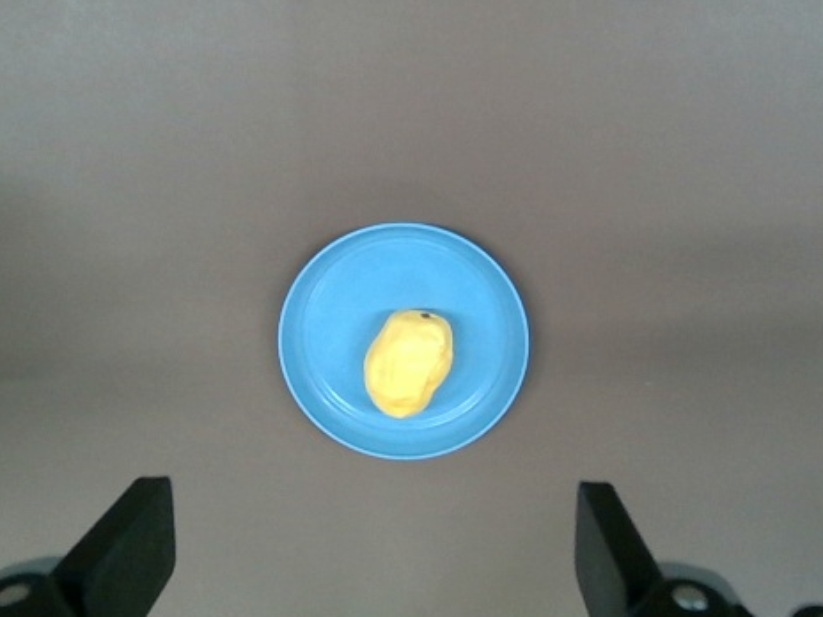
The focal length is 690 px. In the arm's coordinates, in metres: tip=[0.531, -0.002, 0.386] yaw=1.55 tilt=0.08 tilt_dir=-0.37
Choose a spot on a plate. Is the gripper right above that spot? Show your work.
Plate: pixel (380, 270)
Going straight down, the gripper lands at: (421, 230)
Error right in the image ≈ -0.033 m
Error up in the image ≈ -0.033 m
Image right, in the arm's axes = (cos(yaw), sin(yaw)) = (cos(1.55), sin(1.55)) = (0.021, 1.000)
Image up, in the arm's axes = (-sin(yaw), cos(yaw)) = (-1.000, 0.021)
Move = error right * image right + error up * image up = -0.033 * (0.021, 1.000) + (-0.033) * (-1.000, 0.021) = (0.032, -0.034) m
Target = tip + move = (0.531, -0.002) + (0.032, -0.034) = (0.563, -0.036) m
Length of the move = sqrt(0.032^2 + (-0.034)^2) = 0.047 m
Lined up (within 0.02 m)? 0.047 >= 0.02, so no
